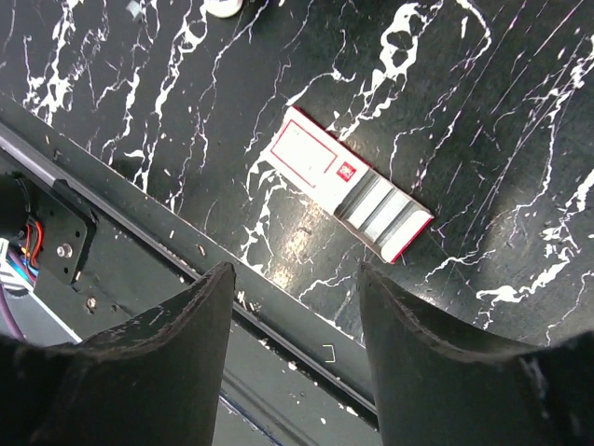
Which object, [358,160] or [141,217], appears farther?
[141,217]

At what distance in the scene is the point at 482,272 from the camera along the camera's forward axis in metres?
0.21

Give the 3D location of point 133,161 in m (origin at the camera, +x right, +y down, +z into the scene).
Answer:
(-0.141, -0.053, 0.315)

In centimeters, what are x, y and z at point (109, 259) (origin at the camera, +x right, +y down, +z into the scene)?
(-17.1, 3.4, 33.2)

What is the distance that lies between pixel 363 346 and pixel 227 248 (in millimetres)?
122

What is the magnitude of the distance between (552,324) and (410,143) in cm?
13.0

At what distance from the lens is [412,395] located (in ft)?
0.26

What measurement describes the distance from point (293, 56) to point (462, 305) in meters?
0.20

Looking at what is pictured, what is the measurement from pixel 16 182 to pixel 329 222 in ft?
1.02

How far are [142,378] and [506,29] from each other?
237 mm

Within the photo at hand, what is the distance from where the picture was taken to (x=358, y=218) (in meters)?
0.23

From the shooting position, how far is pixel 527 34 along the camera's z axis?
0.638ft

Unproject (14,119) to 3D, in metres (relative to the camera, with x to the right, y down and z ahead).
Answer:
(-0.304, -0.111, 0.394)

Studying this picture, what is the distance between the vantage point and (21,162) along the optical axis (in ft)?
1.24

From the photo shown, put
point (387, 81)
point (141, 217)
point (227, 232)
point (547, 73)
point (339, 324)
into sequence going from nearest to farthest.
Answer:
point (547, 73), point (387, 81), point (339, 324), point (227, 232), point (141, 217)

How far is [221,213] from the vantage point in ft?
0.92

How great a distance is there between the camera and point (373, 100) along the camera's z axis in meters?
0.23

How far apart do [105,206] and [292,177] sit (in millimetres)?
212

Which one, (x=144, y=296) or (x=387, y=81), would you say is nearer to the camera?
(x=387, y=81)

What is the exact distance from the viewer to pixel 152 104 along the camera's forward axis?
30.3cm

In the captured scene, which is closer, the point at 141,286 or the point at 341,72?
the point at 341,72

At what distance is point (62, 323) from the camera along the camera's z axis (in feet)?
1.19

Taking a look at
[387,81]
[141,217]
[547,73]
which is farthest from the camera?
[141,217]
